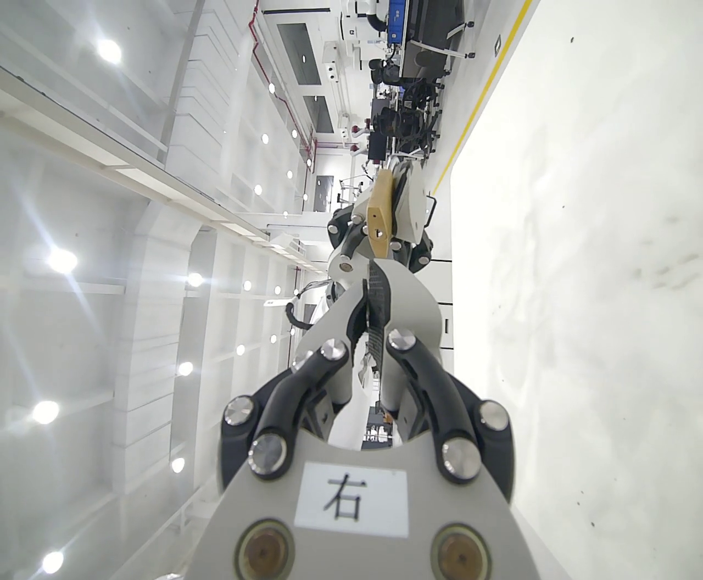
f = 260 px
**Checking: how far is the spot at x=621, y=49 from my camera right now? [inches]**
It's roughly 6.7 inches from the lens.

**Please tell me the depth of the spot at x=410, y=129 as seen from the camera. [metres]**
Looks like 4.514 metres.

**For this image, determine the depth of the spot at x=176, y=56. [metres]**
3.716 metres.

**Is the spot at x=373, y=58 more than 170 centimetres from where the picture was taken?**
Yes.

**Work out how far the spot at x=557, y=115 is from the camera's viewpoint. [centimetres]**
Its depth is about 25.3 centimetres.

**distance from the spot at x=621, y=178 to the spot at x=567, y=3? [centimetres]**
Straight line: 19.8 centimetres.

